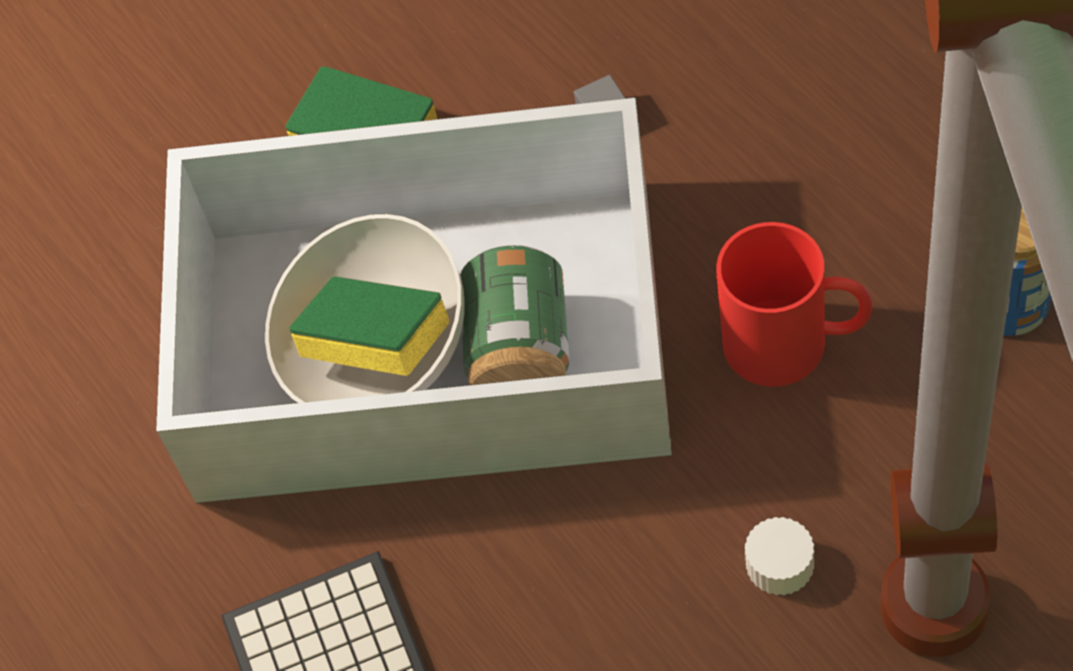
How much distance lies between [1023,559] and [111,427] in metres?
0.73

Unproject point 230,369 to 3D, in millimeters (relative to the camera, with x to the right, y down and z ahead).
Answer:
(-252, 28, 1843)

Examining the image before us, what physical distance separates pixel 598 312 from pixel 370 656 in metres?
0.35

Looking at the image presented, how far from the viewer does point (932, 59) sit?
6.322 feet

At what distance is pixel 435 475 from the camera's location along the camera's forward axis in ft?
5.80

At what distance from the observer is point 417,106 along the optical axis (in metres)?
1.92

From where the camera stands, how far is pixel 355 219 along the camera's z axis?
5.949ft

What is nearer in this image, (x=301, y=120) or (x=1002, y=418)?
(x=1002, y=418)

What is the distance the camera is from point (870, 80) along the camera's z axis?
1923 millimetres

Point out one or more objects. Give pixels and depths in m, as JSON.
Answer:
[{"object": "sponge", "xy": [370, 325], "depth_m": 1.763}, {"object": "jar", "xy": [514, 316], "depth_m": 1.740}]

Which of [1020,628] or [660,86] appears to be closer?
[1020,628]

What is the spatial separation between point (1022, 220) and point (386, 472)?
52.5 cm

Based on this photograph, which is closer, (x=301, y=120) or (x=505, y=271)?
(x=505, y=271)

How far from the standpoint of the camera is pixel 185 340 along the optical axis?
5.780ft

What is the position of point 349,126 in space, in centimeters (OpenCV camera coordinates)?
(-15.9, -17.9, 191.8)

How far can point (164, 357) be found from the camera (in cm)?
171.6

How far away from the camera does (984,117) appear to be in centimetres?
107.4

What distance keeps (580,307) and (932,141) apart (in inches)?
13.04
